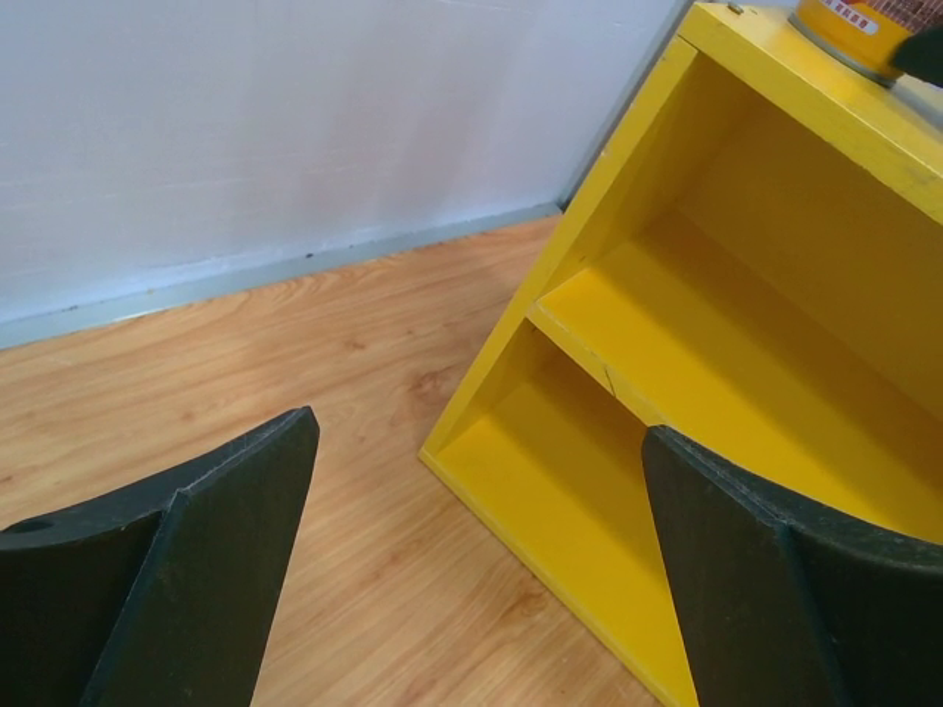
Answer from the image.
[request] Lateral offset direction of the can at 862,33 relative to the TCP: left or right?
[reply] right
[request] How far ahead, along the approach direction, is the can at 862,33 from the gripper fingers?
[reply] 0.217 metres
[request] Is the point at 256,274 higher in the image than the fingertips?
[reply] yes
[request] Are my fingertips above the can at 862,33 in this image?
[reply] no
